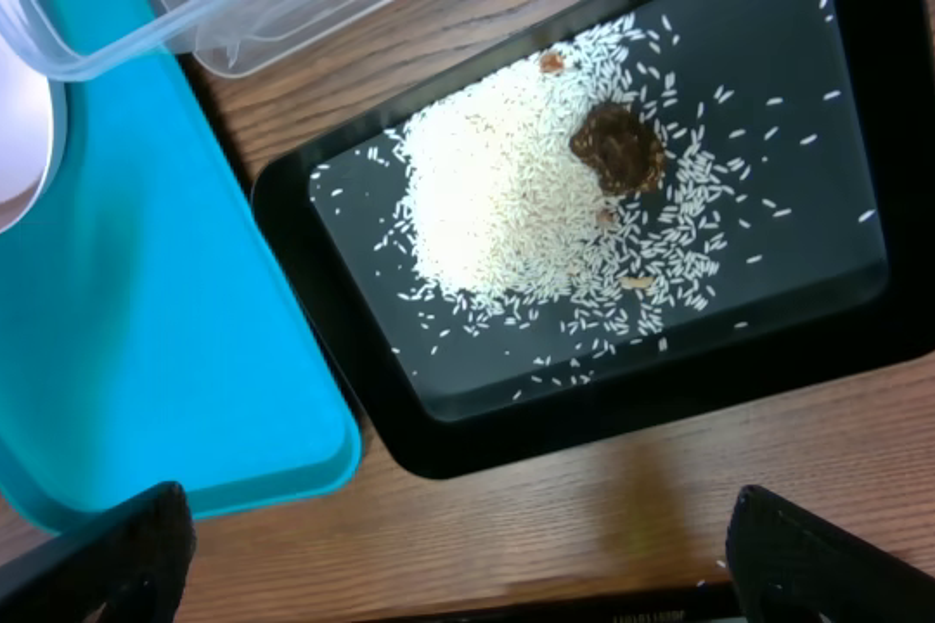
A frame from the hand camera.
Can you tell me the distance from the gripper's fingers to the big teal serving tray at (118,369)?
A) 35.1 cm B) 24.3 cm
A) 35.1 cm
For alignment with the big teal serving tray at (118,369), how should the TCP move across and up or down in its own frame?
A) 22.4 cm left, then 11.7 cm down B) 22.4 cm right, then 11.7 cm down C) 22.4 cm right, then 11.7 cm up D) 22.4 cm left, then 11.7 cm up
A) 22.4 cm left, then 11.7 cm down
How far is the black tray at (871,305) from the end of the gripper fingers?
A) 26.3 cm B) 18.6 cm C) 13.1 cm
A) 26.3 cm
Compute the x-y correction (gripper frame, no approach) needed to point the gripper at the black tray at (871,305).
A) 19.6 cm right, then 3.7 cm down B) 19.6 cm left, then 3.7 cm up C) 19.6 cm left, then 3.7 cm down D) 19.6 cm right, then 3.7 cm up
A) 19.6 cm right, then 3.7 cm down
